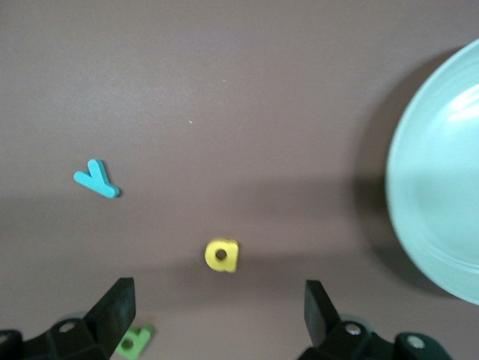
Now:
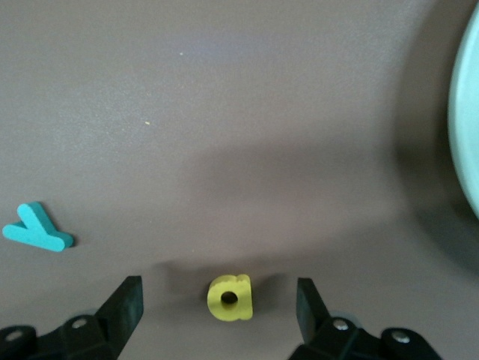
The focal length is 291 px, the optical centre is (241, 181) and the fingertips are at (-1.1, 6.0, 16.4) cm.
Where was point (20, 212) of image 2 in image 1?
[89, 165]
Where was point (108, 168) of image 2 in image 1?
[156, 147]
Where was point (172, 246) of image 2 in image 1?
[188, 210]
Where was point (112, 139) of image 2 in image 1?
[164, 127]
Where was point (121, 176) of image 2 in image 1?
[164, 155]
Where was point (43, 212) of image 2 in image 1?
[103, 168]
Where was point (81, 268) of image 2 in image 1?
[121, 213]
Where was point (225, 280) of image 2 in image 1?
[220, 240]
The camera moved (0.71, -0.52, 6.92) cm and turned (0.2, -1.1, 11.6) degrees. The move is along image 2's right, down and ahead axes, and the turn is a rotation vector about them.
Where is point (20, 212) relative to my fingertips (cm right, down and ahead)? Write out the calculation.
In image 1: (89, 165)
Lens distortion: small
Corrected for the turn = (89, 165) rotated by (-0.2, 1.1, -11.6) degrees = (96, 196)
Shift in x = 96 - 20 = 76 px
Pixels from centre = 96 - 241 = -145 px
Depth = (focal length × move right - pixels from centre × move ahead) / shift = (291 × 0.71 - (-145) × 6.92) / 76 = (206.61 - (-1003.4)) / 76 = 1210.01 / 76 = 15.9 cm
Right of the camera = (x - centre x) × depth / focal length = (20 - 241) × 15.9 / 291 = -12.1 cm
Down from the camera = (y - centre y) × depth / focal length = (212 - 181) × 15.9 / 291 = 1.7 cm
Offset = (right, down, depth) - fingertips = (-12.1, 1.7, 15.9) - (-1.1, 6.0, 16.4) = (-11.0, -4.3, -0.5) cm
Between the fingers? no
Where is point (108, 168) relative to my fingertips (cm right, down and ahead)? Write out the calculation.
In image 1: (156, 147)
Lens distortion: small
Corrected for the turn = (156, 147) rotated by (-0.2, 1.1, -11.6) degrees = (157, 165)
Shift in x = 157 - 108 = 49 px
Pixels from centre = 157 - 241 = -84 px
Depth = (focal length × move right - pixels from centre × move ahead) / shift = (291 × 0.71 - (-84) × 6.92) / 49 = (206.61 - (-581.28)) / 49 = 787.89 / 49 = 16.1 cm
Right of the camera = (x - centre x) × depth / focal length = (108 - 241) × 16.1 / 291 = -7.4 cm
Down from the camera = (y - centre y) × depth / focal length = (168 - 181) × 16.1 / 291 = -0.7 cm
Offset = (right, down, depth) - fingertips = (-7.4, -0.7, 16.1) - (-1.1, 6.0, 16.4) = (-6.3, -6.7, -0.3) cm
Between the fingers? no
